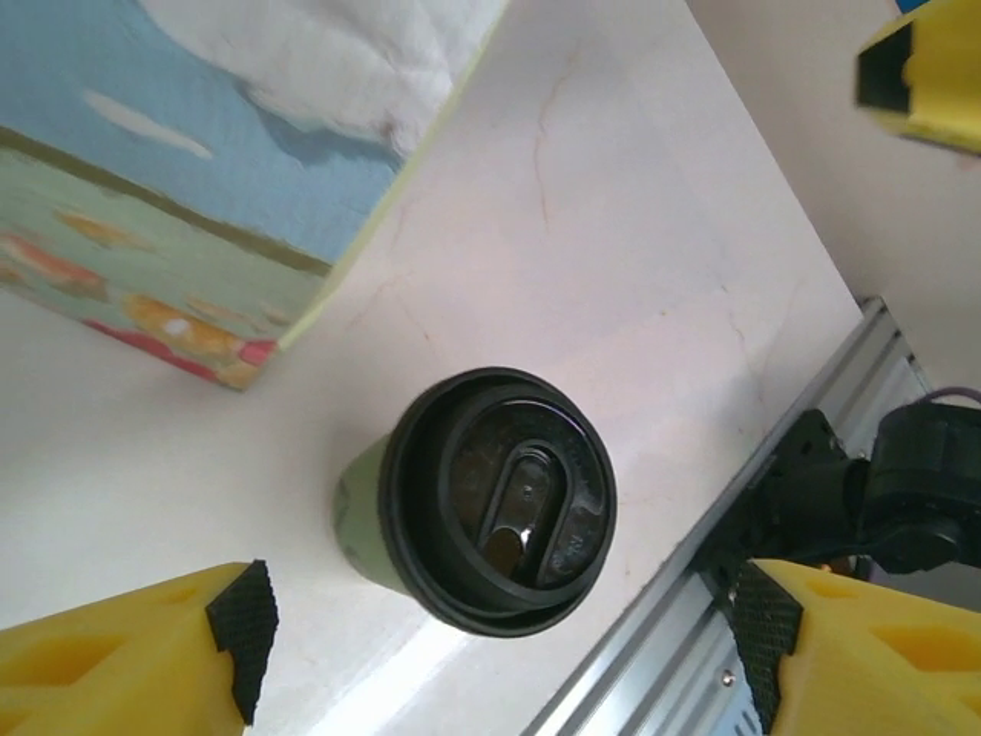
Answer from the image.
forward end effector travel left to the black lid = 82 millimetres
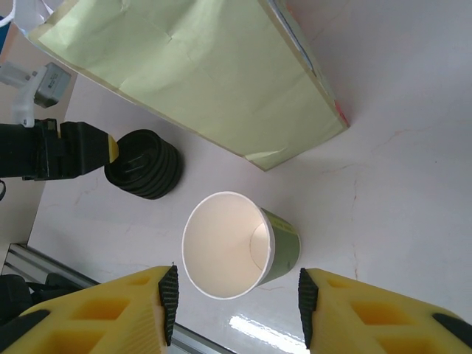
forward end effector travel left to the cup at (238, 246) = 187 millimetres
